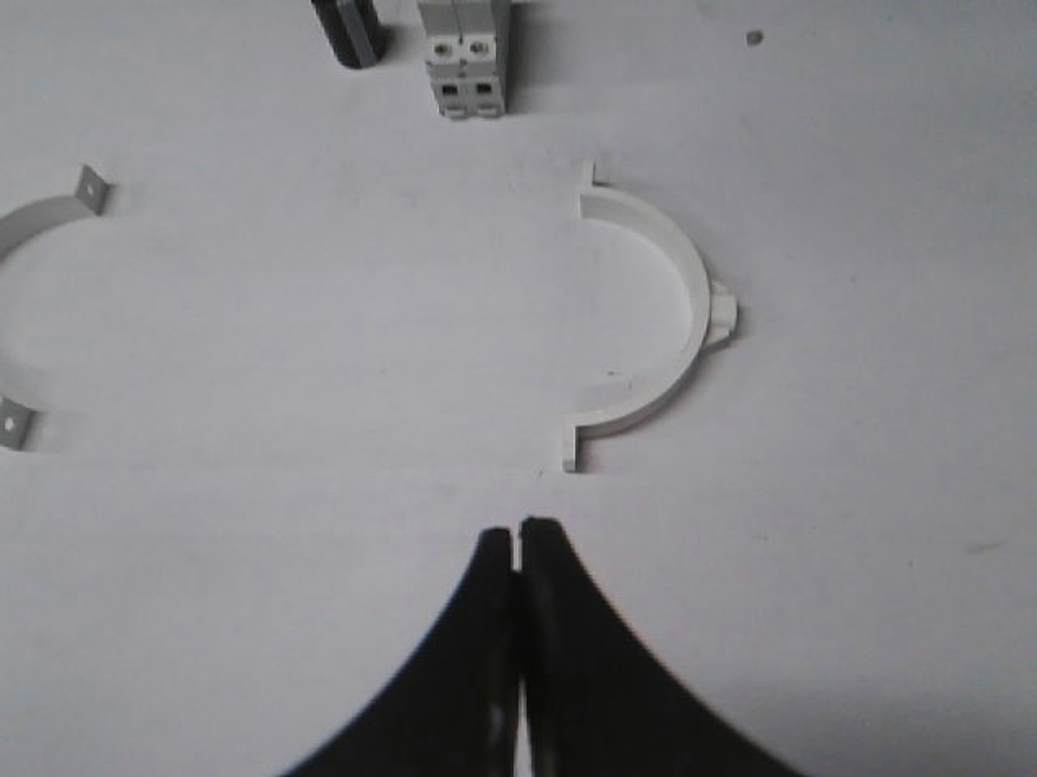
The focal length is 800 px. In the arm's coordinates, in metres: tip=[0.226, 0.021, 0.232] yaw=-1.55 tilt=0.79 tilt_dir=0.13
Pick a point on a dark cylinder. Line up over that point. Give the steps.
Dark cylinder: at (358, 36)
Where the gripper would land: (592, 682)
Offset right in the picture ≈ -0.105 m
Offset up in the picture ≈ 0.320 m
Picture right, in the arm's axes = (cos(yaw), sin(yaw)) = (cos(-1.55), sin(-1.55)) = (0.021, -1.000)
Picture up, in the arm's axes = (-sin(yaw), cos(yaw)) = (1.000, 0.021)
Move = offset right × picture right + offset up × picture up = -0.105 × (0.021, -1.000) + 0.320 × (1.000, 0.021) = (0.318, 0.112) m
New position = tip + move = (0.226, 0.021) + (0.318, 0.112) = (0.544, 0.133) m
Distance to move = √(0.318² + 0.112²) = 0.337 m
Already lined up (within 0.02 m)? 0.337 ≥ 0.02, so no
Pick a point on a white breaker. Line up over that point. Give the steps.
White breaker: at (465, 55)
Where the gripper would land: (592, 682)
Offset right in the picture ≈ -0.044 m
Offset up in the picture ≈ 0.283 m
Picture right, in the arm's axes = (cos(yaw), sin(yaw)) = (cos(-1.55), sin(-1.55)) = (0.021, -1.000)
Picture up, in the arm's axes = (-sin(yaw), cos(yaw)) = (1.000, 0.021)
Move = offset right × picture right + offset up × picture up = -0.044 × (0.021, -1.000) + 0.283 × (1.000, 0.021) = (0.282, 0.050) m
New position = tip + move = (0.226, 0.021) + (0.282, 0.050) = (0.508, 0.071) m
Distance to move = √(0.282² + 0.050²) = 0.286 m
Already lined up (within 0.02 m)? 0.286 ≥ 0.02, so no
